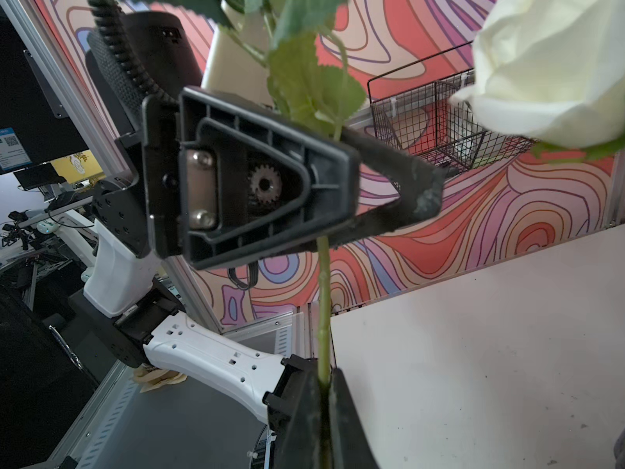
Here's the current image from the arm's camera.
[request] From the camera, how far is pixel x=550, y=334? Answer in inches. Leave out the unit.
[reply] 16.4
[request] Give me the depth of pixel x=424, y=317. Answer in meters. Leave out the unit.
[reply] 0.525
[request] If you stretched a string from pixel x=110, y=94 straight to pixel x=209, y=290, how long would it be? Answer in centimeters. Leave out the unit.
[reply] 54.1
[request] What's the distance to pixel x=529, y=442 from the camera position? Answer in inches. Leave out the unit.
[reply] 12.5
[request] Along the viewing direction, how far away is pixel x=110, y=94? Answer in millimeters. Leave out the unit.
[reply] 166
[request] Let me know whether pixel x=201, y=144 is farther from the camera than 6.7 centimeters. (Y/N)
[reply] Y
